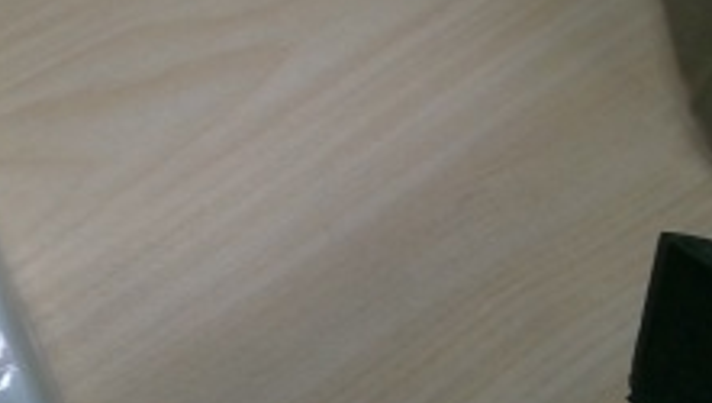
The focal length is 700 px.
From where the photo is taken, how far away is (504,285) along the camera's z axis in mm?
152

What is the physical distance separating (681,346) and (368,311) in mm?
69

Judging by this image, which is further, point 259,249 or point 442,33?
point 442,33

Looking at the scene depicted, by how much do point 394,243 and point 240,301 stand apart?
3.6 cm

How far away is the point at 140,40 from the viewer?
0.177m

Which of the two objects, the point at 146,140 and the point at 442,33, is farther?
the point at 442,33

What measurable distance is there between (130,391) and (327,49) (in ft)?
0.321

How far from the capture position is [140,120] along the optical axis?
164mm

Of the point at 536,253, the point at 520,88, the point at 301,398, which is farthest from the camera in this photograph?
the point at 520,88

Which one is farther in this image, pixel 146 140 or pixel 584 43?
pixel 584 43

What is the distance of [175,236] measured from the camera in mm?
149

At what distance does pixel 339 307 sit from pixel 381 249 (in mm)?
16

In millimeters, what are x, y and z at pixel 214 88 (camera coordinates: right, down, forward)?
(-35, -28, 171)

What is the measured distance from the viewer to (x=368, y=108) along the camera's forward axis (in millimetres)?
173

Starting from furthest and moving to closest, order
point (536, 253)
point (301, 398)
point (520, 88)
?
point (520, 88) > point (536, 253) > point (301, 398)

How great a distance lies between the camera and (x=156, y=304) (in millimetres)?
141

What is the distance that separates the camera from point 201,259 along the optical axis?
14.7 centimetres

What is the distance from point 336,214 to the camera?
15.7cm

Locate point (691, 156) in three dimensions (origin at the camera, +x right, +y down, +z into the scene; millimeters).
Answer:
(74, -10, 175)

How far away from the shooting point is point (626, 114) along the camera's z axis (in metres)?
0.179

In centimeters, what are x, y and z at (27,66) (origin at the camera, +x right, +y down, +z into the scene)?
(-8.4, -3.5, 16.9)
